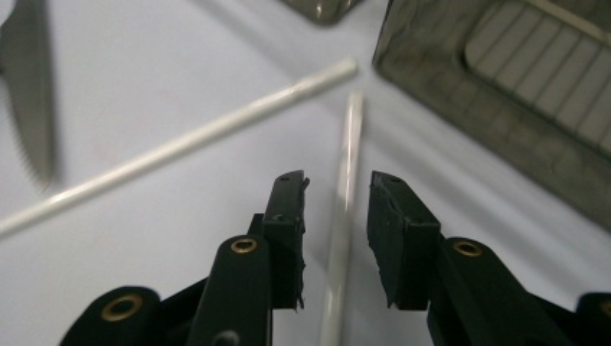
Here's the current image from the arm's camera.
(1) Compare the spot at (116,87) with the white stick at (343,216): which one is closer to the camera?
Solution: white stick at (343,216)
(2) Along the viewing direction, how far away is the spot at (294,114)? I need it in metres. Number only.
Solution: 0.140
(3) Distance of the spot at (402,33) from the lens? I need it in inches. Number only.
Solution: 4.8
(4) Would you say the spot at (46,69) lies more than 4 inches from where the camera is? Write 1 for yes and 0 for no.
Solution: 1
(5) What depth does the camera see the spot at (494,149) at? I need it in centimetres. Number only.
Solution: 13.2
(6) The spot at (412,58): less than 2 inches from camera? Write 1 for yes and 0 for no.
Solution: 0
